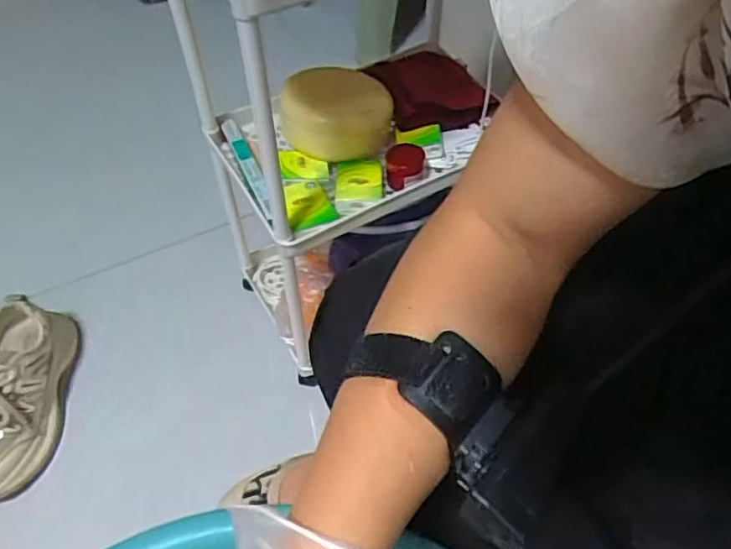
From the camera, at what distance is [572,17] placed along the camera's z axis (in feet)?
0.637

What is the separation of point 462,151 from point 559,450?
14.03 inches

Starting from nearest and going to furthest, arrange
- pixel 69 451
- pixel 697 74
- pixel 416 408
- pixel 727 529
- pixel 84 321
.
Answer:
pixel 697 74 → pixel 416 408 → pixel 727 529 → pixel 69 451 → pixel 84 321

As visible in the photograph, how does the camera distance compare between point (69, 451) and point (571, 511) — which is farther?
point (69, 451)

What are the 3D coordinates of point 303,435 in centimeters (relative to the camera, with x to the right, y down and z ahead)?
(-8.0, 20.5, 79.7)

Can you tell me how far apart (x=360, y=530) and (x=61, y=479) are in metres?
0.693

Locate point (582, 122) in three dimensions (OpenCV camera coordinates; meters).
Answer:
(0.073, -0.051, 0.210)

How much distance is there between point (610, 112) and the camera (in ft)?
0.665

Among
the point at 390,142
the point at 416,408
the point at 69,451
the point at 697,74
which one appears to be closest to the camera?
the point at 697,74

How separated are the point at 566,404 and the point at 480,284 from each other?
224mm

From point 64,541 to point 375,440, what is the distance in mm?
668

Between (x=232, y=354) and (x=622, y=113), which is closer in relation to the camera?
(x=622, y=113)

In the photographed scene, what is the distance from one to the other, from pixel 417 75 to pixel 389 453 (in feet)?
1.860

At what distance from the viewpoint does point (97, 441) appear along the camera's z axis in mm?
826

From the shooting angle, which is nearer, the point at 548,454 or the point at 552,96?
the point at 552,96

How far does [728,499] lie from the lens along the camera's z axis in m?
0.432

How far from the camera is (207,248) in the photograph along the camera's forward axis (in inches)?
38.60

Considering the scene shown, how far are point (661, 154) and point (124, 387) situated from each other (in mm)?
812

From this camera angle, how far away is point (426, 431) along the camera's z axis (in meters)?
0.252

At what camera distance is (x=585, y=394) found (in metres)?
0.452

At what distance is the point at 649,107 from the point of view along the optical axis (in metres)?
0.199

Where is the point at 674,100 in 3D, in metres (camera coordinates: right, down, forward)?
(0.099, -0.056, 0.201)

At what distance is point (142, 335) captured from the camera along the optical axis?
910mm
